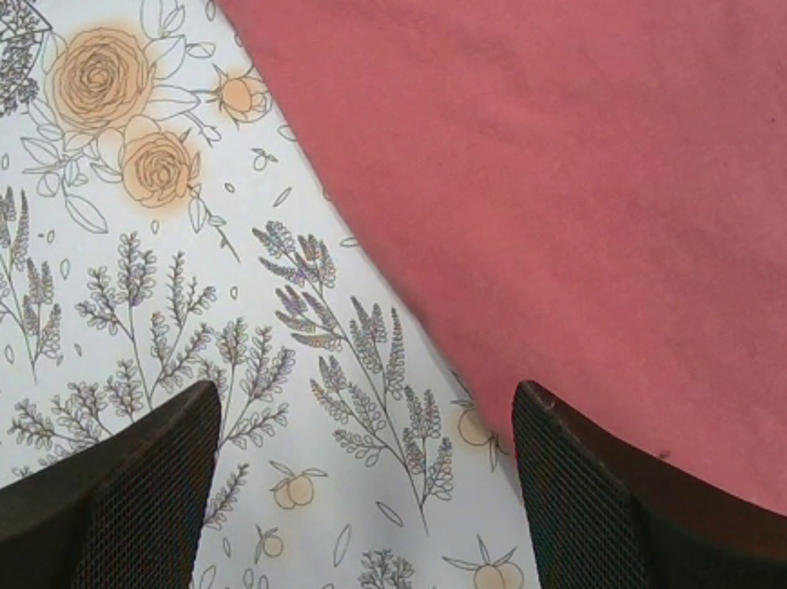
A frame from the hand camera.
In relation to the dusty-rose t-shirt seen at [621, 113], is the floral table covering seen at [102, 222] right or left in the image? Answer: left
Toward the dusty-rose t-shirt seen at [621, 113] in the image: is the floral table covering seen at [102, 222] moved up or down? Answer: up
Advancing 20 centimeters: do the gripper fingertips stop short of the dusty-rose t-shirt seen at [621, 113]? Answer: no
